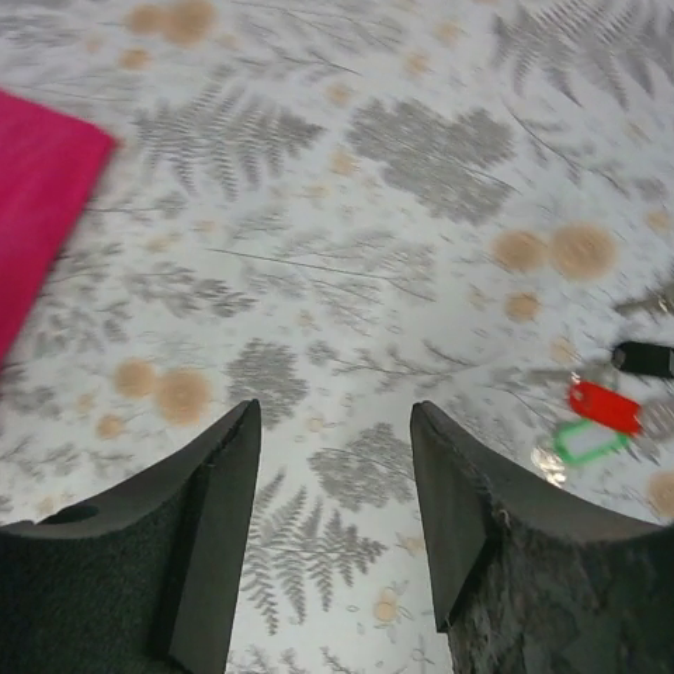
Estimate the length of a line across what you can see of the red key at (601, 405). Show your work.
True size ≈ 4.2 cm
Opposite edges: (568, 392), (636, 420)
Size in pixels = √((636 − 568)² + (420 − 392)²) = 74 px
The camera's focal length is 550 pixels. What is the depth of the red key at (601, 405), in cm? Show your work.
Distance from the camera = focal length × true size / size in pixels = 550 × 4.2 / 74 = 31.2 cm
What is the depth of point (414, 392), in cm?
35.9
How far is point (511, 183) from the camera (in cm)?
37.9
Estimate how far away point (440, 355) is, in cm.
36.1
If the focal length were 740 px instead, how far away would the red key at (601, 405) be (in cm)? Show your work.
Distance from the camera = focal length × true size / size in pixels = 740 × 4.2 / 74 = 42.0 cm
